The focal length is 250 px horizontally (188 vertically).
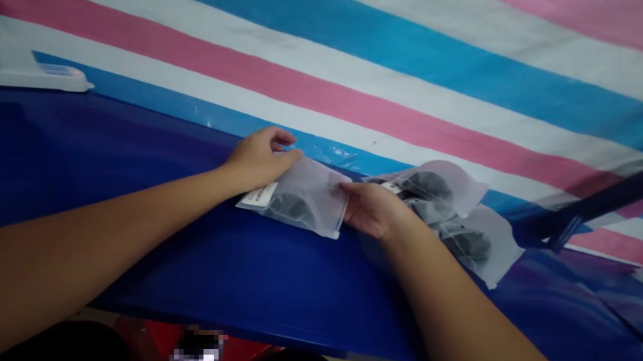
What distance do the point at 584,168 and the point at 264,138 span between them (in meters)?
0.595

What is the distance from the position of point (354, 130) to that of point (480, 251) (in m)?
0.338

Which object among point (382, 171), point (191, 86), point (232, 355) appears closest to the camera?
point (232, 355)

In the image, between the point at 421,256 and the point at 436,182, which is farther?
the point at 436,182

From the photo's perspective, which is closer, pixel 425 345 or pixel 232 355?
pixel 425 345

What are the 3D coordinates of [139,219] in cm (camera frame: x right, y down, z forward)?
(-15.8, 4.5, 19.5)

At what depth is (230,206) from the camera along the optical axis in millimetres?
266

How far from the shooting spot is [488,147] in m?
0.514

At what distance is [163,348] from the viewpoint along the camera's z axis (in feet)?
1.112

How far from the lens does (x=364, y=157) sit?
0.546 meters

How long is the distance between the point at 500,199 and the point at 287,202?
51.0 centimetres

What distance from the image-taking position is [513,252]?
0.439 metres

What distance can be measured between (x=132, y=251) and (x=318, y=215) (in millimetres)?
188

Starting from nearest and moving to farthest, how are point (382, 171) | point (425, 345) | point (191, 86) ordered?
point (425, 345) < point (191, 86) < point (382, 171)

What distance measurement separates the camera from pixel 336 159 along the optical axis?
54.1 cm

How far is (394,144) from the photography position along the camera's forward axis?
0.522 m

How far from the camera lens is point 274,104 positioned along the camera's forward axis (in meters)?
0.478

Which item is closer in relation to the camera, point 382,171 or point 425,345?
point 425,345

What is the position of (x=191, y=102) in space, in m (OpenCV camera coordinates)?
(-0.252, -0.199, 0.471)

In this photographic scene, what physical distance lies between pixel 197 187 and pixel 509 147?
549 millimetres

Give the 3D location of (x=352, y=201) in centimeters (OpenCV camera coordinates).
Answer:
(4.1, 3.8, 34.8)

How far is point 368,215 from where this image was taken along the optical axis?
1.011 ft

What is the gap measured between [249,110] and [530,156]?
54.3cm
